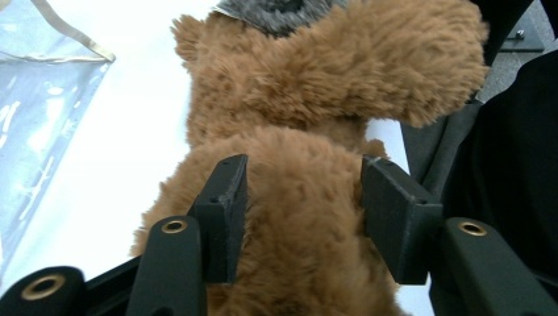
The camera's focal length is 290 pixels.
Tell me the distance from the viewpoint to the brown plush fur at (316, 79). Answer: 13.3 centimeters.
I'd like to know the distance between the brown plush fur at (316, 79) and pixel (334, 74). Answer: 0.9 centimeters.
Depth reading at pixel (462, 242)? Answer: 6.0 centimeters.
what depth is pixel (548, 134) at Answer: 26.0 centimeters.
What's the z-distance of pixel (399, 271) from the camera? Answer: 7.4 centimeters.
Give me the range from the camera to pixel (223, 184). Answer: 7.9 centimeters.
